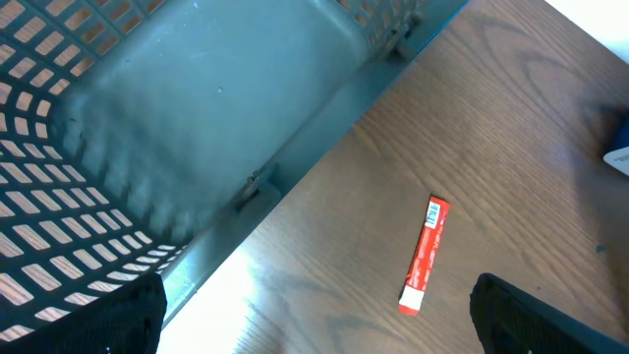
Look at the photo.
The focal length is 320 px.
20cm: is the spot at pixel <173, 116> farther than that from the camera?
yes
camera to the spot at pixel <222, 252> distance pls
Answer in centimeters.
14.1cm, roughly.
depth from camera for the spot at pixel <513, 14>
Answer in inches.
It's 18.7in away.
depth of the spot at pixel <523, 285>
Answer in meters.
I'd say 0.440m.
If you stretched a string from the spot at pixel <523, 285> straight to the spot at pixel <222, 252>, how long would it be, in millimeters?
It comes to 460mm.
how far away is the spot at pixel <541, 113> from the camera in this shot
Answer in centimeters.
Close to 46.5cm.
